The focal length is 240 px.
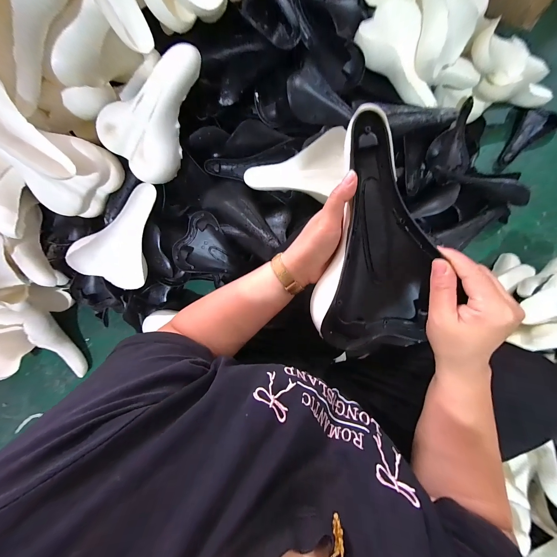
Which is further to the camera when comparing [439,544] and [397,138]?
[397,138]

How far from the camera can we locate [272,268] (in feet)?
0.944

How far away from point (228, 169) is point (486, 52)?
707mm

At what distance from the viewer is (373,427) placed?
9.57 inches

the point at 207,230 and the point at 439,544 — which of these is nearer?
the point at 439,544

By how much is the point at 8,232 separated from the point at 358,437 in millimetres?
691

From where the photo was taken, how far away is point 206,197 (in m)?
0.610

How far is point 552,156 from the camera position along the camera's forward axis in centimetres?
74.4

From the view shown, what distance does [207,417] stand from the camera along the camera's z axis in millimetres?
182

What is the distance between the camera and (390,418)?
1.142 ft

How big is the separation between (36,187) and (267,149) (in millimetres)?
490

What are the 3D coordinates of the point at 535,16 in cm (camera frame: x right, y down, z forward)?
(81.8, -83.5, 75.2)

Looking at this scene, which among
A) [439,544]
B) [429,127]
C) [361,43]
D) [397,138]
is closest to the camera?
[439,544]

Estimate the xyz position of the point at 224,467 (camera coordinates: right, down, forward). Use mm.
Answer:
(-36, 126, 157)

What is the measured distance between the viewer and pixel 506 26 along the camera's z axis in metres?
0.755

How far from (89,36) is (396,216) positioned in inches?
24.63

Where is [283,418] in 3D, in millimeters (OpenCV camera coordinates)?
(4, 122, 207)

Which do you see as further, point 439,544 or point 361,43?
point 361,43

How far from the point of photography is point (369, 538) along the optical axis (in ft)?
0.556

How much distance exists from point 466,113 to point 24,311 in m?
1.374

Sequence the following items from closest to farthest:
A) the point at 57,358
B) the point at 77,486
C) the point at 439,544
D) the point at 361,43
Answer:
1. the point at 77,486
2. the point at 439,544
3. the point at 361,43
4. the point at 57,358

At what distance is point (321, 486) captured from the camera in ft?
0.620

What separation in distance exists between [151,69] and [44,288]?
0.683 metres
